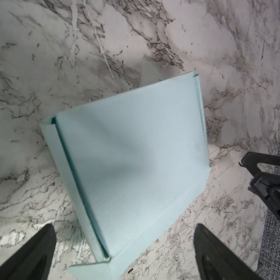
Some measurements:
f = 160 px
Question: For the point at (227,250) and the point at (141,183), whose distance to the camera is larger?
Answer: the point at (141,183)

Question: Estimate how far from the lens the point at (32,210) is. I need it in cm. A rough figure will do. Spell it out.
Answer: eleven centimetres

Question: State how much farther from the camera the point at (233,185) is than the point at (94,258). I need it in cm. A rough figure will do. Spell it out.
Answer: twenty-six centimetres

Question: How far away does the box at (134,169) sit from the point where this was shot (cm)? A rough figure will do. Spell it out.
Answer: twelve centimetres

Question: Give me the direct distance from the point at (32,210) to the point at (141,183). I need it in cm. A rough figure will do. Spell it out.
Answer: nine centimetres

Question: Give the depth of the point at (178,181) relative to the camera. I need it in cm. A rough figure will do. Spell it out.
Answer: sixteen centimetres

